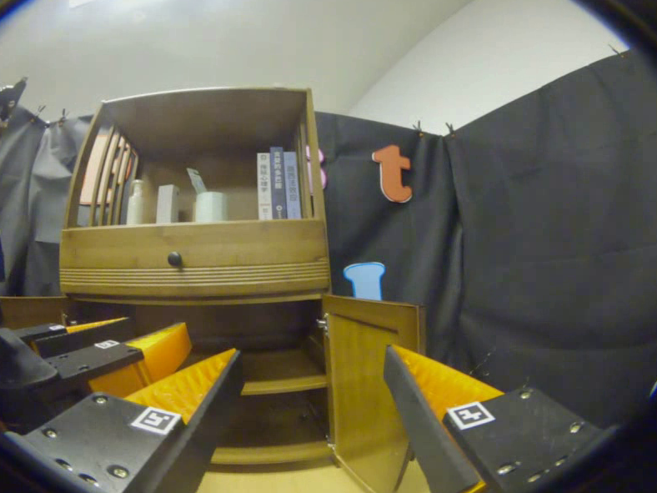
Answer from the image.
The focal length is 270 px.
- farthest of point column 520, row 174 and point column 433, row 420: Point column 520, row 174.
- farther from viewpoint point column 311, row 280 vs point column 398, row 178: Point column 398, row 178.
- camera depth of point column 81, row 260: 35 cm.
